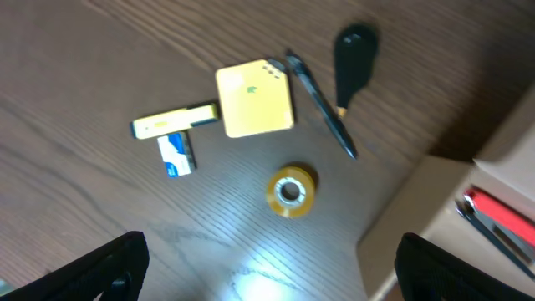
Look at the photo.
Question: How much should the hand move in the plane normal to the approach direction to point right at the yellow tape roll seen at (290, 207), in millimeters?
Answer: To line the gripper up with the yellow tape roll seen at (290, 207) in its own frame, it should move 24 mm right and 121 mm down.

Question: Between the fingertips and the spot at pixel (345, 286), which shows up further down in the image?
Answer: The spot at pixel (345, 286) is further down in the image.

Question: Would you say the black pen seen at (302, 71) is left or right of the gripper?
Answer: Hmm, right.

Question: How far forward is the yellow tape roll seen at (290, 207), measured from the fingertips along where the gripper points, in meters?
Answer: 0.177 m more.

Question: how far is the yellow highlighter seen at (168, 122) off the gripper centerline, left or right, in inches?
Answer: 4.9 in left, approximately.

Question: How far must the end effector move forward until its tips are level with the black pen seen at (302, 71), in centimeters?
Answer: Roughly 23.8 cm.

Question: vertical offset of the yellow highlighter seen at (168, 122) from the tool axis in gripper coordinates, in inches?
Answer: For the arm to point straight at the yellow highlighter seen at (168, 122), its up/down shift in the gripper's frame is 1.7 in down.

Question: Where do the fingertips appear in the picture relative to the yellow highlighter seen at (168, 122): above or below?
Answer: The fingertips appear below the yellow highlighter seen at (168, 122) in the picture.

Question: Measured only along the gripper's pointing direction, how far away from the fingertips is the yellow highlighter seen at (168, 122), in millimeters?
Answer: Around 242 mm forward.

